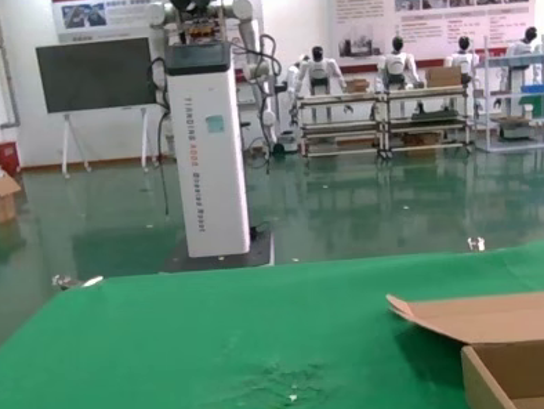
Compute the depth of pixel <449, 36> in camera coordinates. 6.460 metres.
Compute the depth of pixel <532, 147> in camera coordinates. 5.569 metres.
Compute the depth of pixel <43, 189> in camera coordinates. 5.757 metres.
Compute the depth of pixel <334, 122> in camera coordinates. 5.894 metres.
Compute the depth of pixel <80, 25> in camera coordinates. 6.520 metres.
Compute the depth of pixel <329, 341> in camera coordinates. 0.627 metres.
